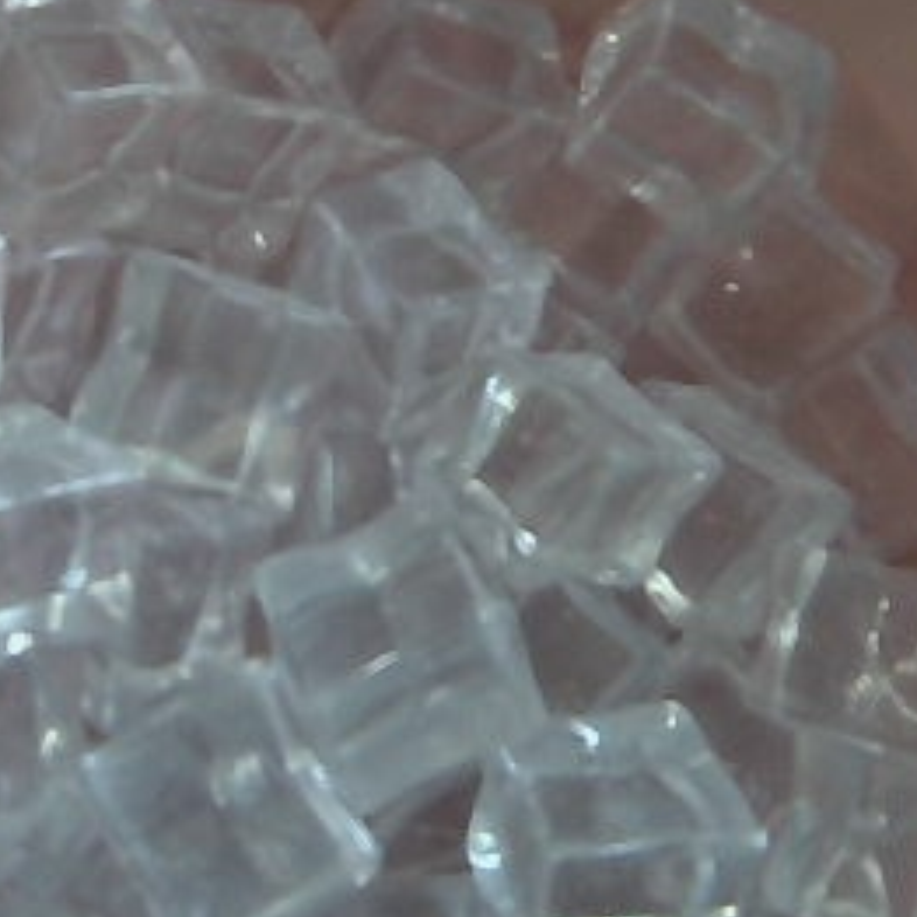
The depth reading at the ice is 18 cm.
